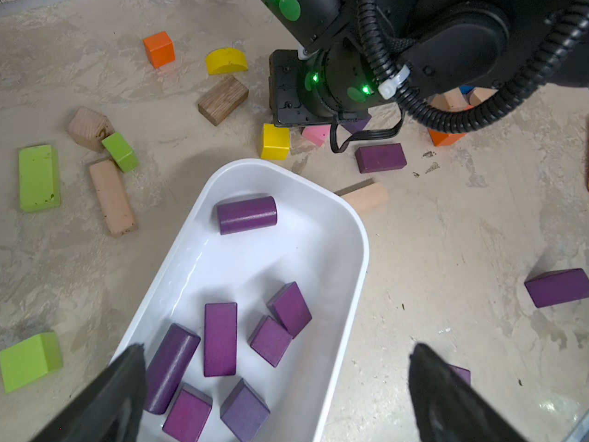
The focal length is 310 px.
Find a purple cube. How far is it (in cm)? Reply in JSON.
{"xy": [218, 311], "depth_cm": 27.8}
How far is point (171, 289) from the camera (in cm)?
28.0
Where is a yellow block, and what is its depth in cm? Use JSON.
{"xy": [225, 60], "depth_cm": 39.0}
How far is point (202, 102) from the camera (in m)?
0.364
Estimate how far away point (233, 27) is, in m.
0.428
